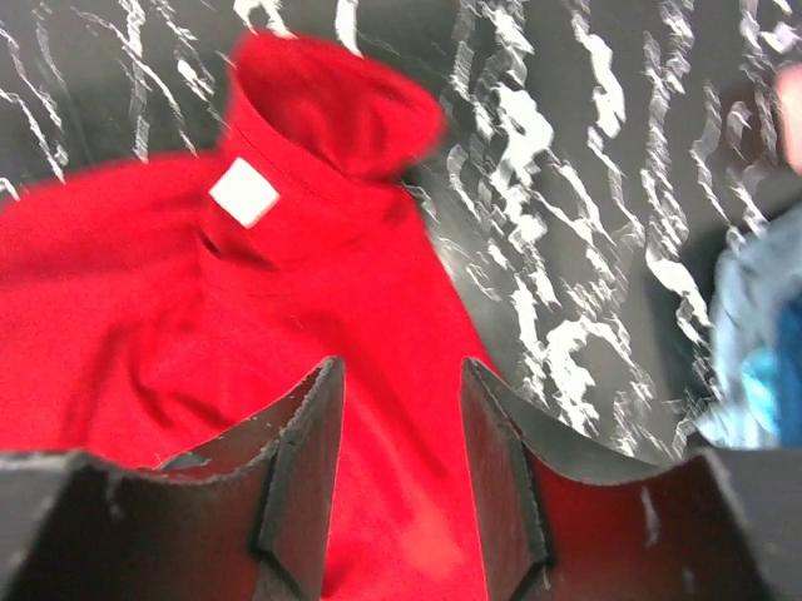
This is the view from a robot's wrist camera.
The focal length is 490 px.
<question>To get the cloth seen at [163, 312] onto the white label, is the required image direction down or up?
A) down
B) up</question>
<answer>B) up</answer>
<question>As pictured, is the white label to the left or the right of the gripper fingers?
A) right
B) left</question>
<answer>B) left</answer>
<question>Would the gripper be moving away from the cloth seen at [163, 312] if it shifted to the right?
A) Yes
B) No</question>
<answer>A) Yes</answer>
